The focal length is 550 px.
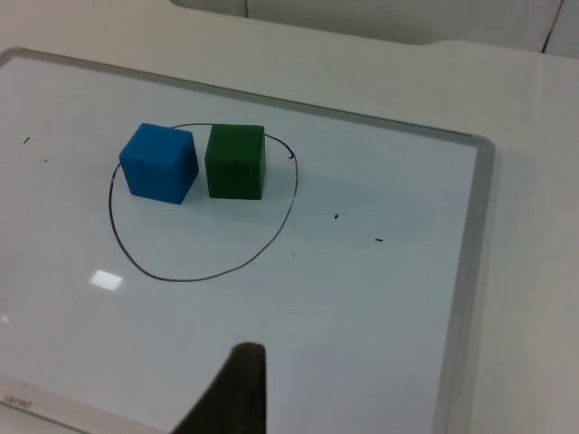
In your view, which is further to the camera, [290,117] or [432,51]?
[432,51]

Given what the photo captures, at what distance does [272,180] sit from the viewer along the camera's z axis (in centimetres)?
53.5

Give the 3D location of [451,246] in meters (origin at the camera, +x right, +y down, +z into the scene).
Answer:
(0.142, 0.012, 0.480)

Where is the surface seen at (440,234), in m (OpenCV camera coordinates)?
(0.134, 0.002, 0.490)

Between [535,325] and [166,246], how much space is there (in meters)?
0.31

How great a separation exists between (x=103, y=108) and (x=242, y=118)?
15.3 centimetres

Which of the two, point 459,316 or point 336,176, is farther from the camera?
point 336,176

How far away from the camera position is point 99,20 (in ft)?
2.44

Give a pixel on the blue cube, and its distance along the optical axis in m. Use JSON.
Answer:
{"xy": [160, 162], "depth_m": 0.475}

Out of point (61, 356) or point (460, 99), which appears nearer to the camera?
point (61, 356)

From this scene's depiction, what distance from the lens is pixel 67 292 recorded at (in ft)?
1.46

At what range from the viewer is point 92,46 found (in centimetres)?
69.8

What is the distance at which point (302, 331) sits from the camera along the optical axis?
1.386 feet

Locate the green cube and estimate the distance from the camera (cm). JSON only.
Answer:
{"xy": [235, 162], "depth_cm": 47.4}

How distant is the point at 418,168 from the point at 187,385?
306 millimetres

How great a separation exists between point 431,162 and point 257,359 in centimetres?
48.0

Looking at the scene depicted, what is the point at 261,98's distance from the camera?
0.62 meters

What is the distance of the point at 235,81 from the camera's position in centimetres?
65.0

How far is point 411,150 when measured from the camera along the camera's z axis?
566mm
